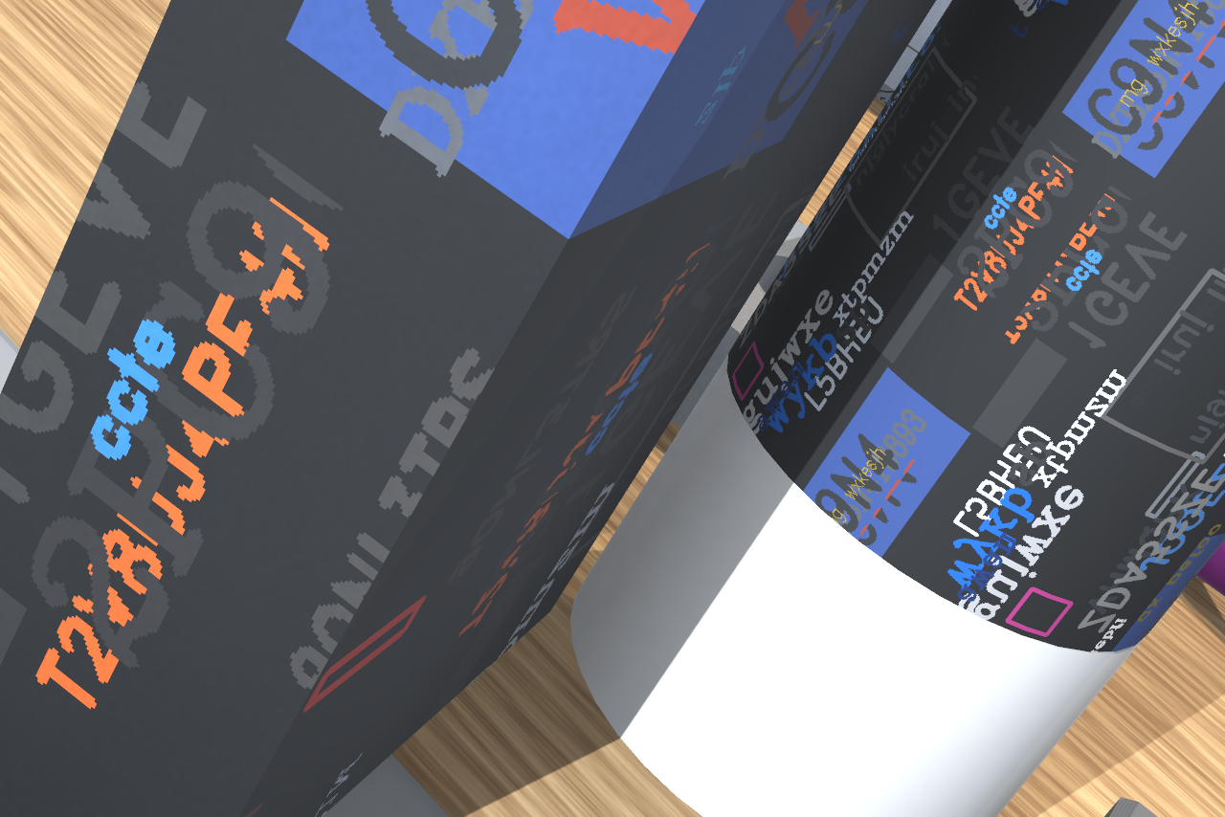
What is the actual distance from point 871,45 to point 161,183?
0.246 feet

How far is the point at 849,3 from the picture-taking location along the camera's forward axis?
16.0 centimetres

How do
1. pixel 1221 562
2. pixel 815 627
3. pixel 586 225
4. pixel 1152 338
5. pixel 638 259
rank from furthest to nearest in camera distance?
pixel 1221 562, pixel 815 627, pixel 1152 338, pixel 638 259, pixel 586 225

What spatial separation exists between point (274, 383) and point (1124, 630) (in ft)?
0.365

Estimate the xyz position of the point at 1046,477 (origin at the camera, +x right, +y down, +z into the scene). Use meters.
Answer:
(0.045, 0.007, 0.193)

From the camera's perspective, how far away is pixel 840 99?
0.610ft

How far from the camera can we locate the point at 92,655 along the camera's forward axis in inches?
6.01

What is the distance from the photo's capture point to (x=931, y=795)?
21.5 cm

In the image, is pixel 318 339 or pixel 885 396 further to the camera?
pixel 885 396

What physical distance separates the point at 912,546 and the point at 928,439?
0.012 metres

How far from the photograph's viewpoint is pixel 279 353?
0.454ft

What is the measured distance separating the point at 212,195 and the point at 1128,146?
0.091 metres

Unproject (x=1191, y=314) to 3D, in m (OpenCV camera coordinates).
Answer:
(0.057, -0.009, 0.184)

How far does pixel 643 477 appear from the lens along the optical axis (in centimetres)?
28.0

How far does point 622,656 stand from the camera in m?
0.223

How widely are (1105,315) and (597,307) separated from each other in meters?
0.062

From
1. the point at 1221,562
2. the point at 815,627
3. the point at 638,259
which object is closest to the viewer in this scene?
the point at 638,259

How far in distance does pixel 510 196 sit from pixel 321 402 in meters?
0.023

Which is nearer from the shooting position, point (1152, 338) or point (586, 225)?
point (586, 225)

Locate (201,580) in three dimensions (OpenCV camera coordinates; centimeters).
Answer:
(-3.2, 1.3, 14.7)

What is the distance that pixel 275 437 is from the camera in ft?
0.461

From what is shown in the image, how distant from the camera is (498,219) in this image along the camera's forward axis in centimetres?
12.9

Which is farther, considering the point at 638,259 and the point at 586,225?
the point at 638,259
